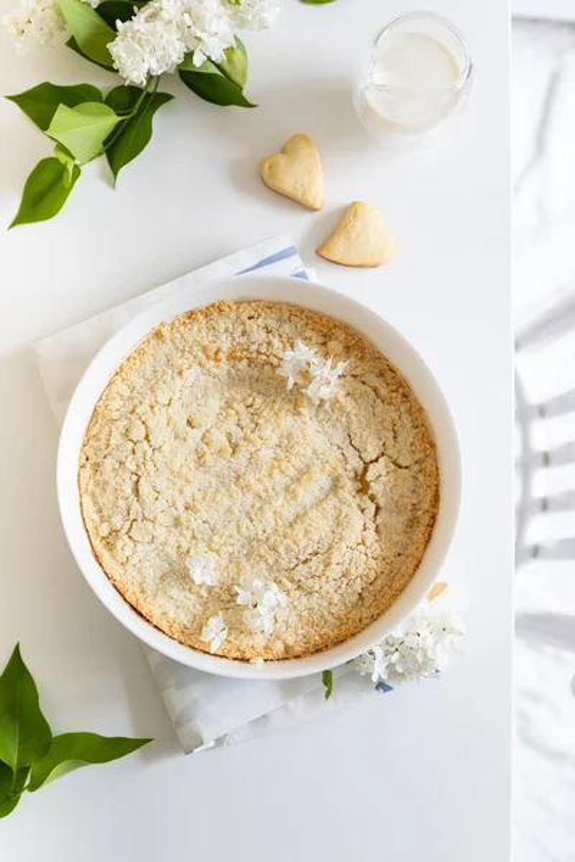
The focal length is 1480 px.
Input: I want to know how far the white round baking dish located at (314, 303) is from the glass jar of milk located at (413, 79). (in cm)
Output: 18.6 centimeters
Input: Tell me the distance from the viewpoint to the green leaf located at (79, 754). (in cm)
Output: 101.7 centimeters
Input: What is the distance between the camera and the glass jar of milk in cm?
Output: 104.7 centimeters
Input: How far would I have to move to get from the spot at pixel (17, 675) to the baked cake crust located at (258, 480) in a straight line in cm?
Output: 21.8 centimeters
